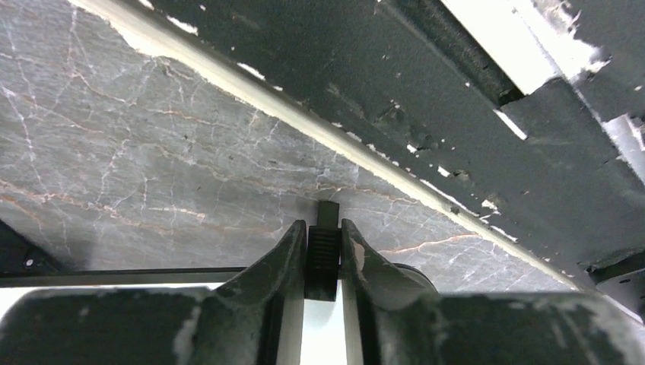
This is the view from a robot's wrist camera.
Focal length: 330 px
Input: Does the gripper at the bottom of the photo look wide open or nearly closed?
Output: Nearly closed
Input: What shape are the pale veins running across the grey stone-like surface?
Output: Thin, irregular branching lines
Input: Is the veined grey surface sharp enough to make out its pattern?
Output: Yes, the veins on the grey surface can be seen clearly.
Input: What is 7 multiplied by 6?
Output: 42
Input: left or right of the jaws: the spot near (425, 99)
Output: right
